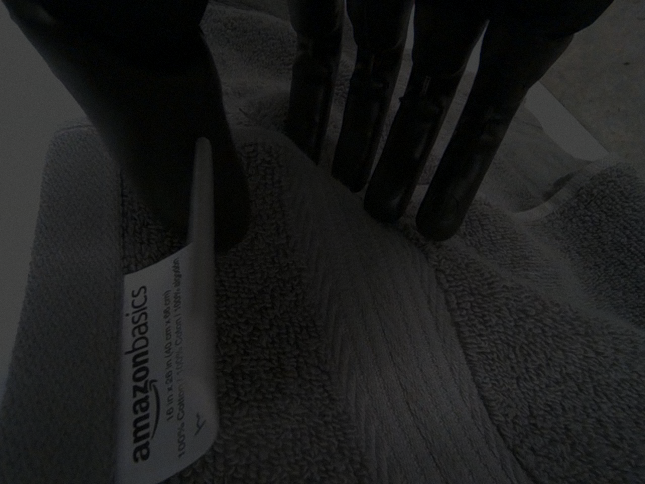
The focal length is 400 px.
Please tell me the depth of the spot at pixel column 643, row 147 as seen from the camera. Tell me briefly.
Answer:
About 595 millimetres.
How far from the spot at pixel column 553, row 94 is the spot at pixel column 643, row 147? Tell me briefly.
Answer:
About 180 millimetres.
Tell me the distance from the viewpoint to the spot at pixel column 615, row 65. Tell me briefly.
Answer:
Depth: 633 millimetres.
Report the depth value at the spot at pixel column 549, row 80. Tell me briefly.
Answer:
It's roughly 714 millimetres from the lens.
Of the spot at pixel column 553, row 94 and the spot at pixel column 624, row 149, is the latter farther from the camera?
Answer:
no
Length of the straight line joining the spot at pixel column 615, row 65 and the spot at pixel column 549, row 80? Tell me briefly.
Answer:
I'd say 100 millimetres.
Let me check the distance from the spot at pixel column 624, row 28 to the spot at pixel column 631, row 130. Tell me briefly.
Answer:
Just about 168 millimetres.
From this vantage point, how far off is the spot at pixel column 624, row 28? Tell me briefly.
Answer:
Depth: 627 millimetres.
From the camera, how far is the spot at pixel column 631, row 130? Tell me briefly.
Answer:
Around 609 millimetres.
